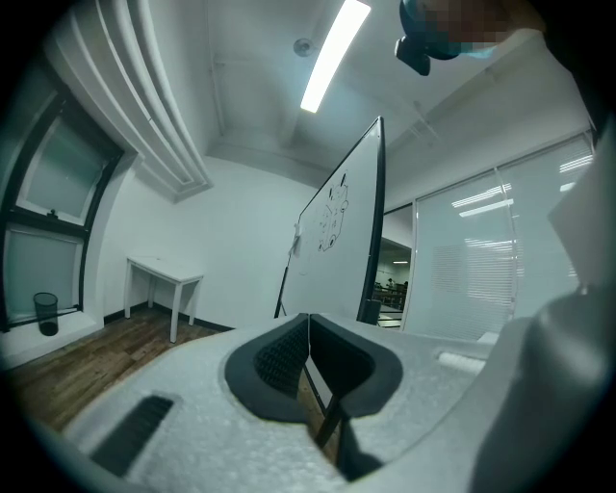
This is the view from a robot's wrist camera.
> what is distance of point (284, 196) to the camera
Give it in feet. Tell me briefly.
Estimated at 7.2 feet.
> what is distance of point (261, 113) to the camera
Give it in feet. Tell me briefly.
Estimated at 6.0 feet.
> what is distance of point (255, 256) to the camera
Give it in feet. Tell me briefly.
Estimated at 6.5 feet.
